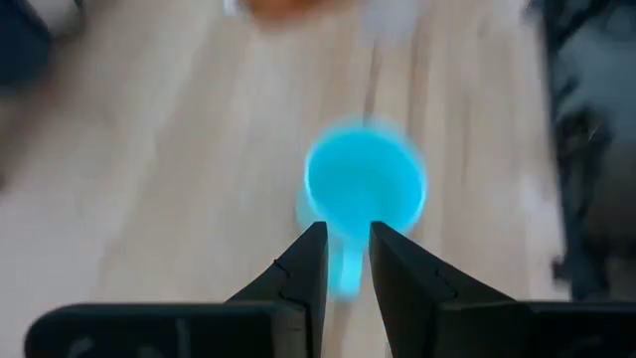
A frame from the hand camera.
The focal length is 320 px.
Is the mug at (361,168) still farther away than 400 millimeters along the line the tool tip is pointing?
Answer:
nope
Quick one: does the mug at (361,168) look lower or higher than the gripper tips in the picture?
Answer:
The mug at (361,168) is higher in the picture.
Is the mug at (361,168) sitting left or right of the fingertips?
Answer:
Looks like right.
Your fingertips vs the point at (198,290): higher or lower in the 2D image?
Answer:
In the 2D image, the fingertips appear higher than the point at (198,290).
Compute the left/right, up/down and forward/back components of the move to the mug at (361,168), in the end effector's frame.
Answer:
Go 25 millimeters to the right, 30 millimeters down and 172 millimeters forward.
